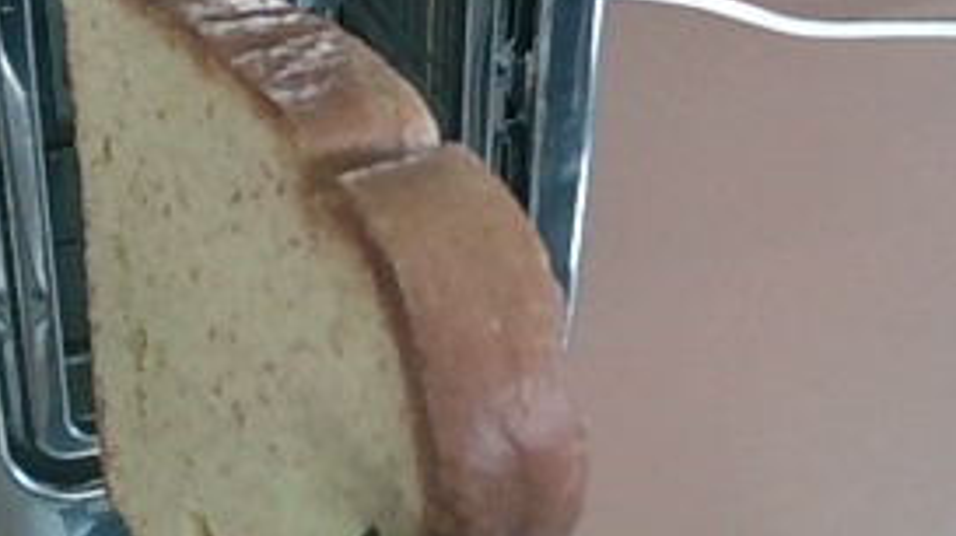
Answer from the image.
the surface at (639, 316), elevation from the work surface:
0.0 centimetres
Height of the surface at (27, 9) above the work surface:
17.8 centimetres
